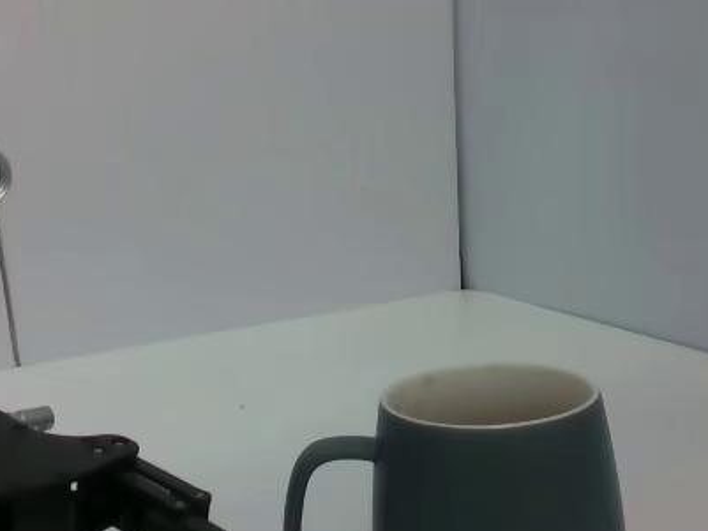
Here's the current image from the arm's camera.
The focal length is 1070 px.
How far away from the viewer does the surface at (108,353) sit (cm)?
82.9 cm
How far is the surface at (682,97) located from the surface at (583,212) (cm)?
13.3 cm
What's the z-distance of the surface at (613,138) from the camera (cm)?
77.4 cm
Based on this photo, what's the distance between the surface at (613,138) and the surface at (449,23) (cm)?
22.4 cm
Estimate the real-world distance between the surface at (108,353) and the surface at (433,478). (in cm)
51.4 cm
Is it the surface at (583,212) or the surface at (433,478) that's closer to the camera?
the surface at (433,478)
From the camera's point of view, is the surface at (560,448) or the surface at (449,23) farther away?
the surface at (449,23)
The surface at (682,97) is less than 50 cm from camera, true? Write 1 for yes and 0 for no.
0
